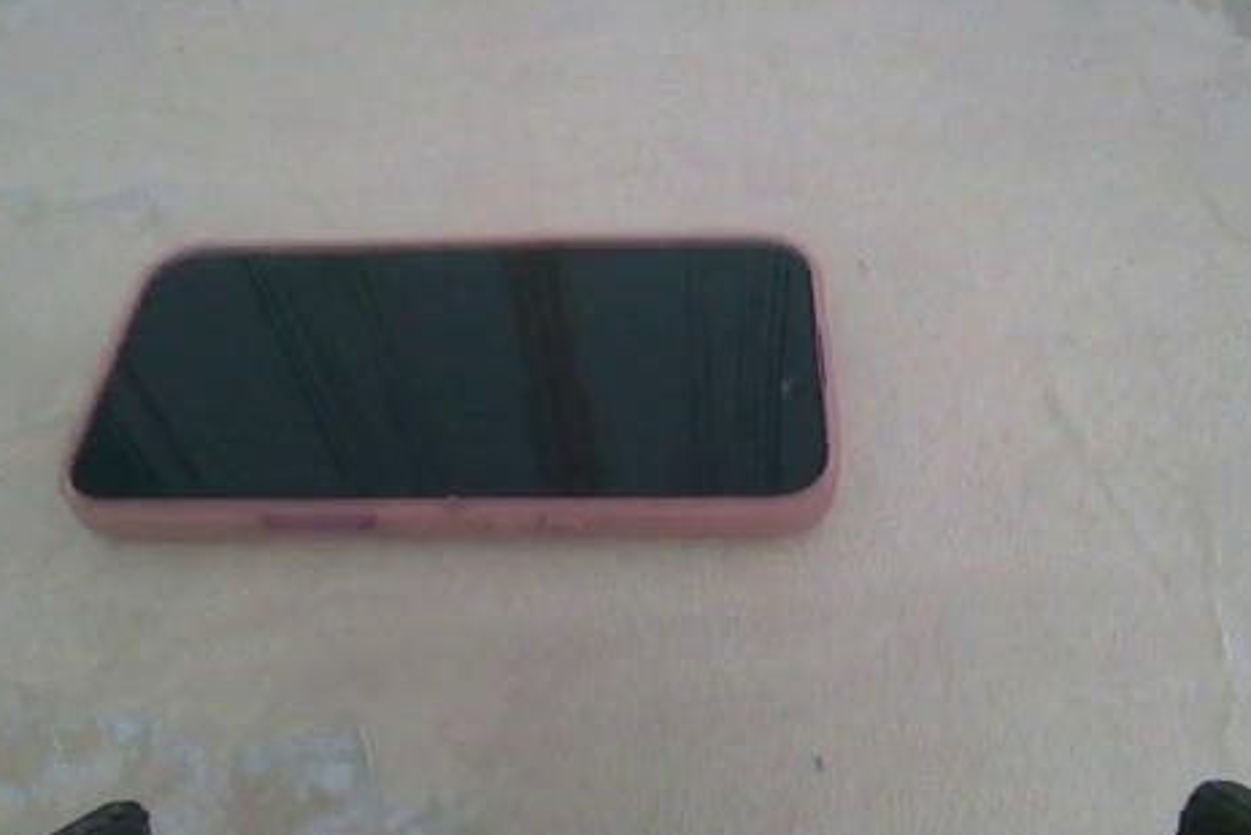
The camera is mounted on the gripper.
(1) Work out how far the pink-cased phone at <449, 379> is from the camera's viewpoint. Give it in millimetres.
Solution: 212 mm
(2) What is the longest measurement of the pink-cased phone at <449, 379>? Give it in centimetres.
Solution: 14.8 cm
